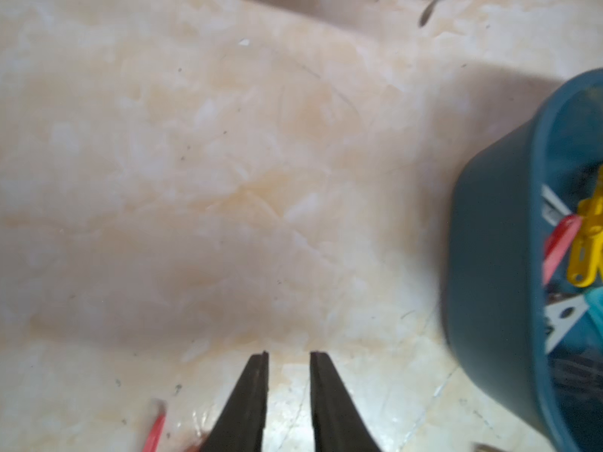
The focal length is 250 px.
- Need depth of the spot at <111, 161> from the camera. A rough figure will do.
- Approximately 6 inches.
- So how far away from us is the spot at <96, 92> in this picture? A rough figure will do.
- Approximately 6 inches.
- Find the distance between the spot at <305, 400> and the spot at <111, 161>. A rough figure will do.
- Approximately 7 inches.
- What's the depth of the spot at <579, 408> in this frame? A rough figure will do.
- Approximately 6 inches.
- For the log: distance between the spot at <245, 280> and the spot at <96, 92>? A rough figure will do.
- Approximately 6 inches.
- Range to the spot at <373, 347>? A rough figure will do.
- Approximately 6 inches.
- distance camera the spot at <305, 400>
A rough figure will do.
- Approximately 6 inches.
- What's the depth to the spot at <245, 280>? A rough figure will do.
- Approximately 6 inches.
